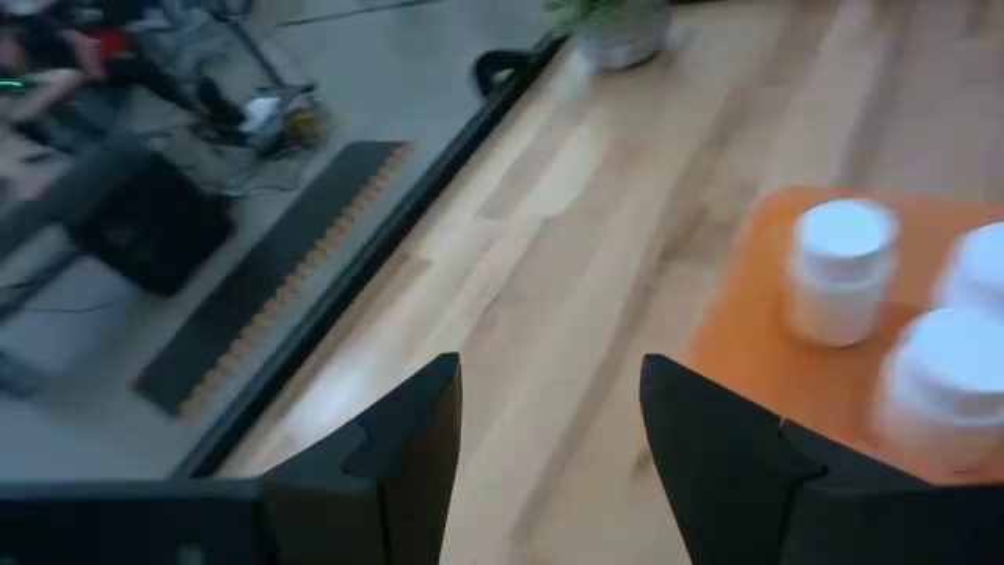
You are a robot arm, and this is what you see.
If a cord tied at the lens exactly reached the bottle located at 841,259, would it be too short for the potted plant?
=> yes
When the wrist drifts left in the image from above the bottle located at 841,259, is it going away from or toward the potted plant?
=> toward
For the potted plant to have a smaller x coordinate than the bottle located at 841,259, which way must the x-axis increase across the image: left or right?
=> right
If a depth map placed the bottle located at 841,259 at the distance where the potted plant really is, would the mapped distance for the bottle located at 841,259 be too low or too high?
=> too high
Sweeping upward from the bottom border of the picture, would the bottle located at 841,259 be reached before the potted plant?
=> yes
